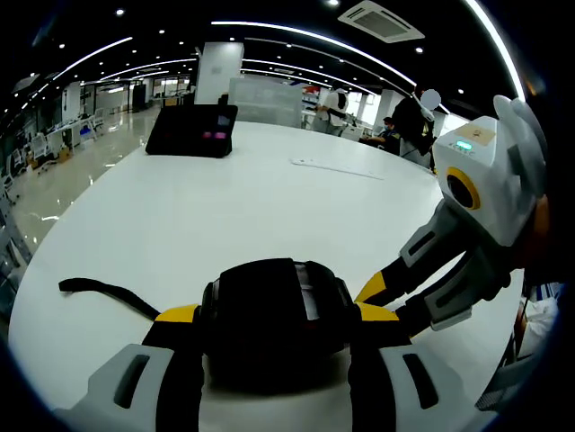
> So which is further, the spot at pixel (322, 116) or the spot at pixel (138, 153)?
The spot at pixel (322, 116).
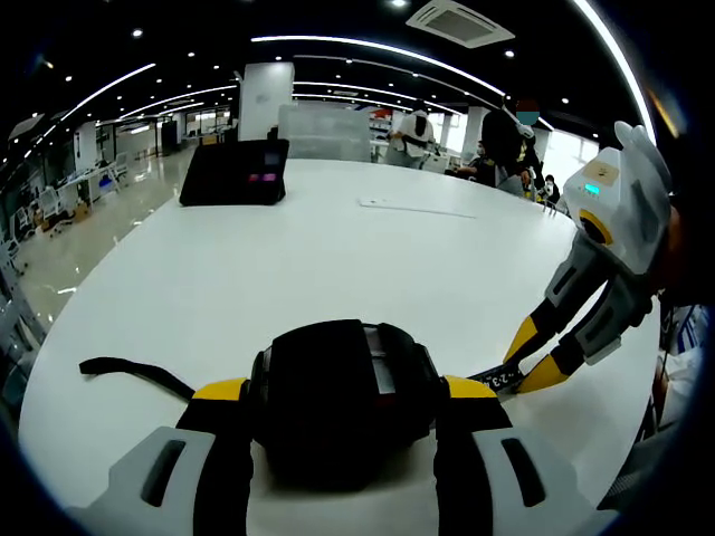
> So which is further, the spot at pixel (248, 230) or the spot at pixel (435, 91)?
The spot at pixel (435, 91).
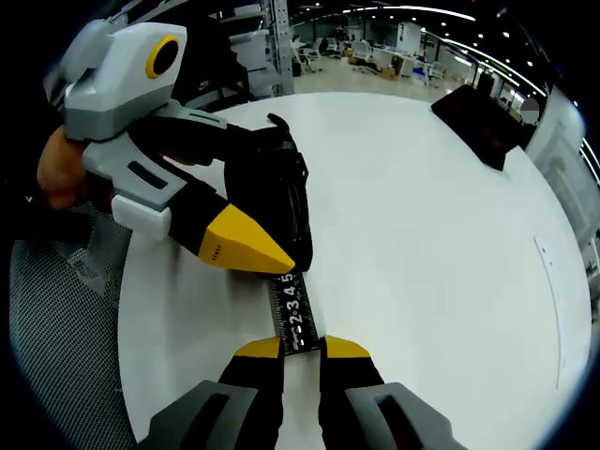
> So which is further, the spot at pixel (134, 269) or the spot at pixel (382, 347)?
The spot at pixel (134, 269).
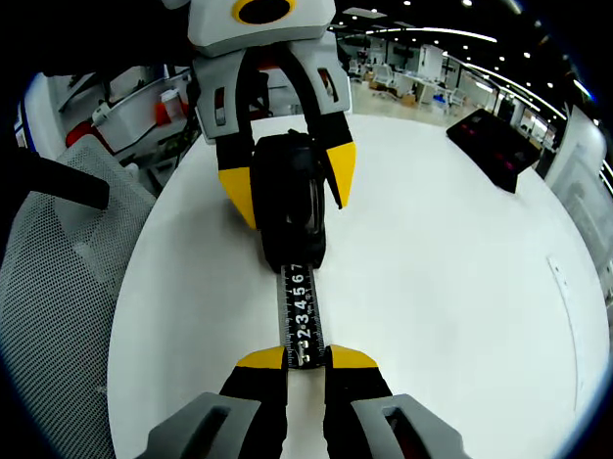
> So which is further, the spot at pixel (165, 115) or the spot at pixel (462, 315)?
The spot at pixel (165, 115).
